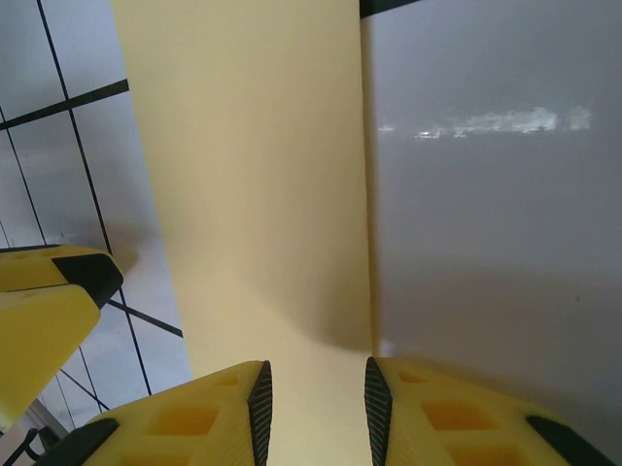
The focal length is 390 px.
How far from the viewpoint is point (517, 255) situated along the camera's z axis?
2.74 inches

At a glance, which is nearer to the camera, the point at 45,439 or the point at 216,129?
the point at 216,129

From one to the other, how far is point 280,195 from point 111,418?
6.2 centimetres

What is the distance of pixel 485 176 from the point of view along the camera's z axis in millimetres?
69

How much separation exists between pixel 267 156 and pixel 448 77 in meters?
0.049

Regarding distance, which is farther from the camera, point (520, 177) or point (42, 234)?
point (42, 234)

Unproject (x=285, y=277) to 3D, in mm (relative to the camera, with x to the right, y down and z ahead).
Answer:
(-7, 12, 111)

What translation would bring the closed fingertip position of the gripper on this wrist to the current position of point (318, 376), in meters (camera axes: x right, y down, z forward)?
(0.000, 0.007, 0.022)

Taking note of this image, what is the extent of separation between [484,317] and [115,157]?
14.6cm

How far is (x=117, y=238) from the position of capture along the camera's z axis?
0.177m

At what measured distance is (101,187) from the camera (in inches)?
6.73

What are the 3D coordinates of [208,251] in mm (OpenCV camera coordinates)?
(-35, 5, 132)

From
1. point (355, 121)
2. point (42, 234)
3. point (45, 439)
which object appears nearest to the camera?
point (355, 121)

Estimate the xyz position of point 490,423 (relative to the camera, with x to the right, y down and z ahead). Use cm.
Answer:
(3.0, 3.1, 6.3)

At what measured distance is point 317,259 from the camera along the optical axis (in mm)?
101

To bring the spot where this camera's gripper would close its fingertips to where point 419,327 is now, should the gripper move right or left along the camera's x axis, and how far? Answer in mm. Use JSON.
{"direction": "right", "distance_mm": 23}

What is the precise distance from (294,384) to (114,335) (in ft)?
0.477

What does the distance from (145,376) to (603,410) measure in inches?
8.07

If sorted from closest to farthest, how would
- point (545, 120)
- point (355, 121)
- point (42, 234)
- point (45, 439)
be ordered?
point (545, 120)
point (355, 121)
point (42, 234)
point (45, 439)

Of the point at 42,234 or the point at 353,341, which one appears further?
the point at 42,234

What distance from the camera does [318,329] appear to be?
0.357 feet

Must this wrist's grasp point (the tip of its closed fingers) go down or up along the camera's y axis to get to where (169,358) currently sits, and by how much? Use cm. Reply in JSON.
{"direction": "down", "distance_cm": 2.3}

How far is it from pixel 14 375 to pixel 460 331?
0.120 m

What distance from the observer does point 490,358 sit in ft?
0.258

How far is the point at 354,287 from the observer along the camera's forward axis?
9.6cm

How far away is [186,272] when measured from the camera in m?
0.146

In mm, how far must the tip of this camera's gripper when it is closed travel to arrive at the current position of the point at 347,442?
37
